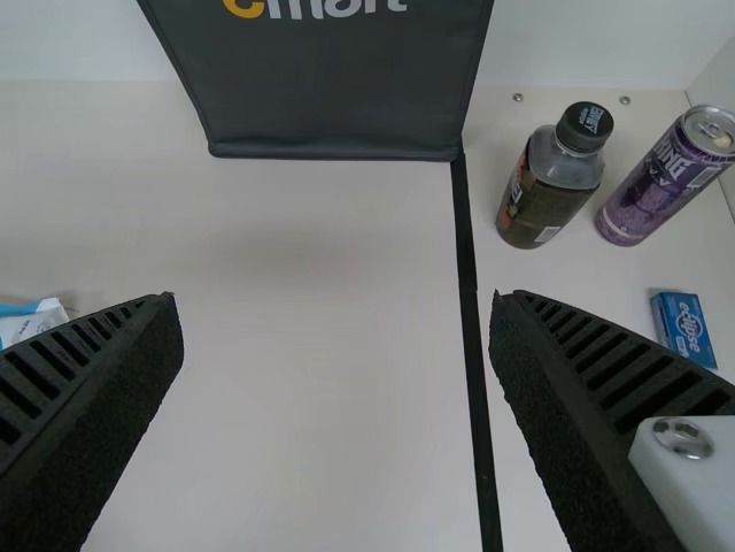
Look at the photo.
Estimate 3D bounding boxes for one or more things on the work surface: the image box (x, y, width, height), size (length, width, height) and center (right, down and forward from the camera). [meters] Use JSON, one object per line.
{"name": "plastic bottle", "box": [496, 101, 117, 147], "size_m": [0.067, 0.050, 0.167], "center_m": [0.167, -0.080, 0.424]}

